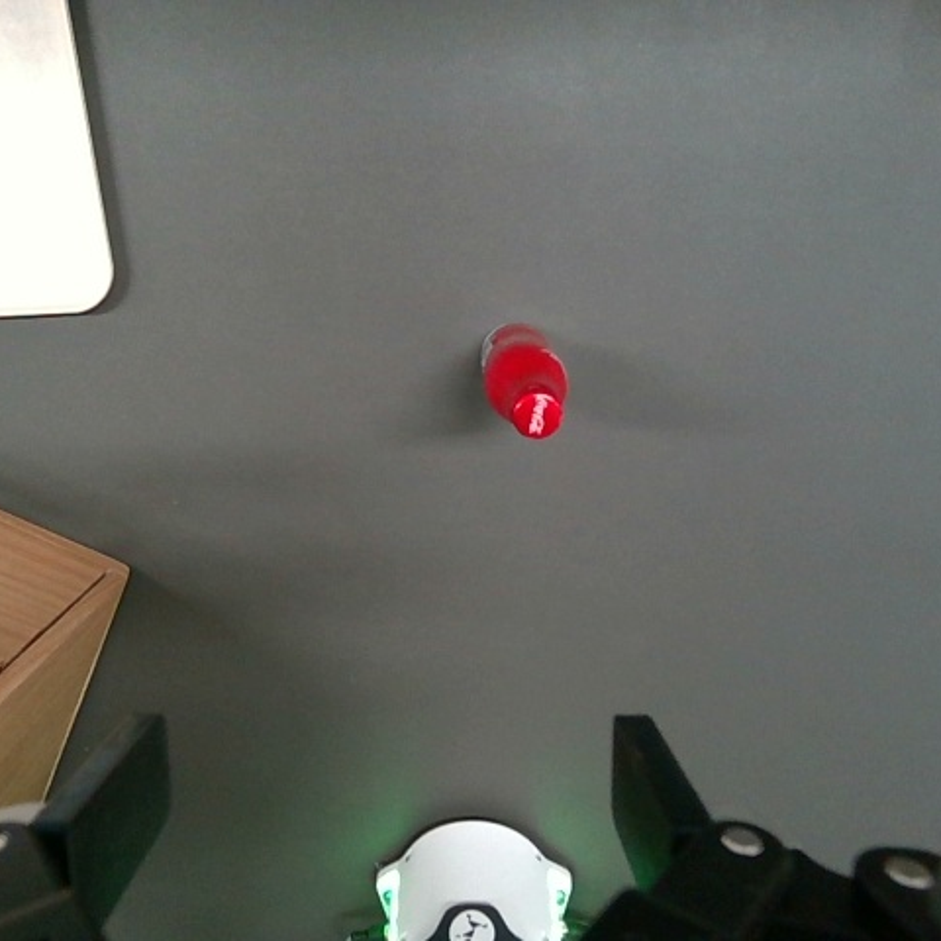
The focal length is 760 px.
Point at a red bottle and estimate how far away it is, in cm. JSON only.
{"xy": [526, 377], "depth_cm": 43.7}
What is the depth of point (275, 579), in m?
0.657
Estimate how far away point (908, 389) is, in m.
0.589
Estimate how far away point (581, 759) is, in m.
0.708
